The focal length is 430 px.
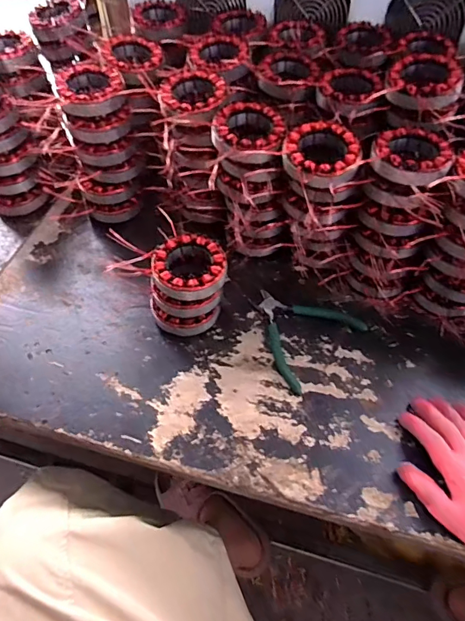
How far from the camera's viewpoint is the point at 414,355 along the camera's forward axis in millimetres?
541

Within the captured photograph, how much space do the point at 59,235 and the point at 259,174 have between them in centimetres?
33.0

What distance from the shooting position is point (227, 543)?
721 mm

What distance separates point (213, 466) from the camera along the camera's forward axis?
460 mm

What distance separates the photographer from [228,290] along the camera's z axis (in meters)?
0.61

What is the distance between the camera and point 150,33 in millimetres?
664

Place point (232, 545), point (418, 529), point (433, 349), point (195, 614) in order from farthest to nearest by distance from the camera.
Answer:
point (232, 545) > point (433, 349) > point (195, 614) > point (418, 529)

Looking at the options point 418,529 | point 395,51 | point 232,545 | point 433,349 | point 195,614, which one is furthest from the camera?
point 232,545

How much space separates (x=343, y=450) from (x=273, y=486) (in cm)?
8.7

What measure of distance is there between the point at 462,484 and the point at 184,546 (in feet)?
1.01

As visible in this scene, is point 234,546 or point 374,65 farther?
point 234,546

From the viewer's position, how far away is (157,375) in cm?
52.5

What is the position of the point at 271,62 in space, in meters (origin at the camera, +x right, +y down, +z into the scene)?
(0.055, -0.349, 0.611)

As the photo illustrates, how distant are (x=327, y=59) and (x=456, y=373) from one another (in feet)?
1.54

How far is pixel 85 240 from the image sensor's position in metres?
0.66

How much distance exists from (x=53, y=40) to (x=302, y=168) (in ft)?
1.56

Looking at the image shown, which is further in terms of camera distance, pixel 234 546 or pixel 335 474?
pixel 234 546

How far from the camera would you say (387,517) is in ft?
1.41

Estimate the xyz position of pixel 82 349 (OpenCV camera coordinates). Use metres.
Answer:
(-0.189, 0.050, 0.548)

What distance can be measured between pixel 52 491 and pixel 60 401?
0.11 metres

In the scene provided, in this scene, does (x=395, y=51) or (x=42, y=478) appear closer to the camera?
(x=42, y=478)

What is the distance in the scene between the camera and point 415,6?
2.077 ft

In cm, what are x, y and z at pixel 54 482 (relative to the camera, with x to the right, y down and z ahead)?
(-22.1, 21.3, 53.9)
